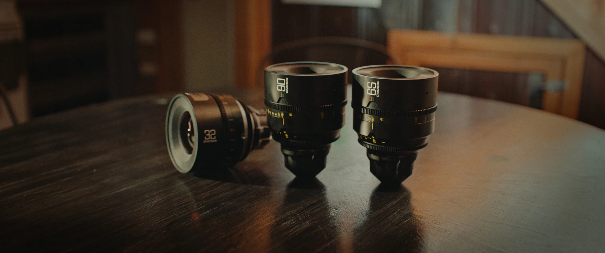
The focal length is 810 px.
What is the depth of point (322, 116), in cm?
88.5
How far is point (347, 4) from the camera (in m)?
2.297
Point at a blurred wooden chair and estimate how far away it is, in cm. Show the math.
Pixel: (501, 60)
Endpoints: (388, 37), (581, 75)
Apparent span = √((581 − 388)² + (75 − 37)²) = 197 px
Physical span ≈ 48.5 cm
Depth = focal length × physical span ÷ apparent span = 810 × 48.5 ÷ 197 = 199.4 cm
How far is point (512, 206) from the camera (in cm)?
85.2
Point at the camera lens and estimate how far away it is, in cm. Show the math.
Pixel: (393, 116)
Endpoints: (389, 182), (395, 65)
Apparent span = √((395 − 389)² + (182 − 65)²) = 117 px
Physical span ≈ 12.6 cm
Depth = focal length × physical span ÷ apparent span = 810 × 12.6 ÷ 117 = 87.2 cm
